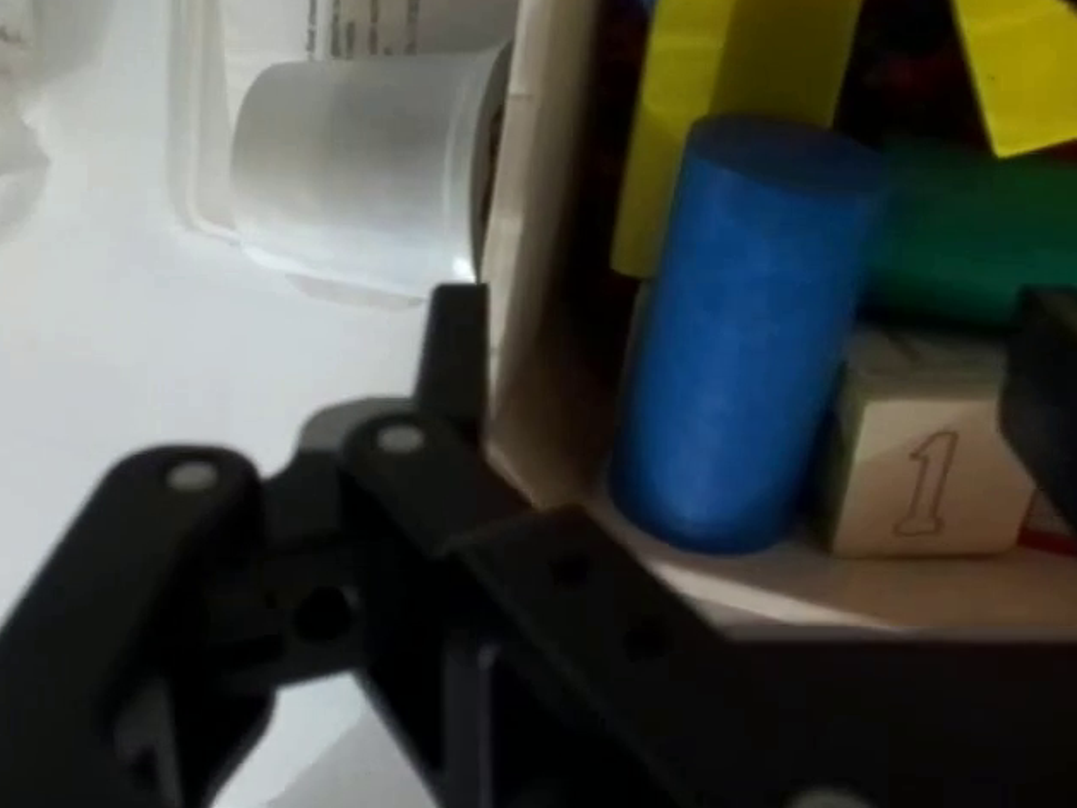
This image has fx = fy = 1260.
What's the grasp width for the blue cylinder at [782, 187]?
A: 6.1 cm B: 2.9 cm
B
Depth of the blue cylinder at [782, 187] from the viewer?
A: 35.7 cm B: 16.7 cm
B
